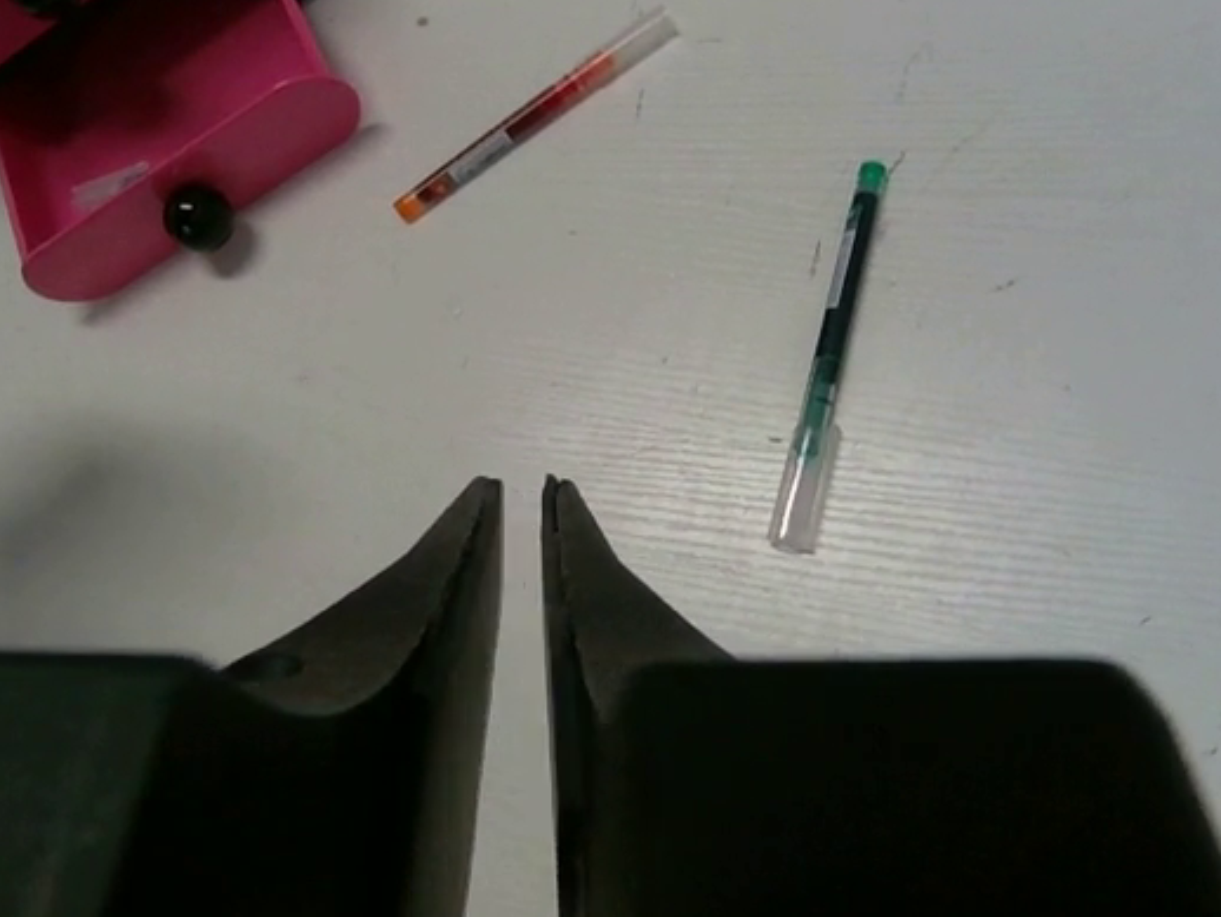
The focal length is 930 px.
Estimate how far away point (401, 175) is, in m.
0.414
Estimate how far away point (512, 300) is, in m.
0.374
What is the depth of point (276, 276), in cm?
42.1
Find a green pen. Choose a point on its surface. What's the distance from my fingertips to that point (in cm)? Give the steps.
Where the fingertips would meet: pixel (522, 501), depth ≈ 14.9 cm
Green pen: pixel (814, 444), depth ≈ 31.0 cm
Ahead = object depth - fingertip depth = 31.0 - 14.9 = 16.1 cm
Right of the fingertips ≈ 9.1 cm
Down from the fingertips ≈ -0.1 cm
Total distance = sqrt(ahead^2 + right^2 + down^2) = sqrt(16.1^2 + 9.1^2 + (-0.1)^2) = 18.5 cm
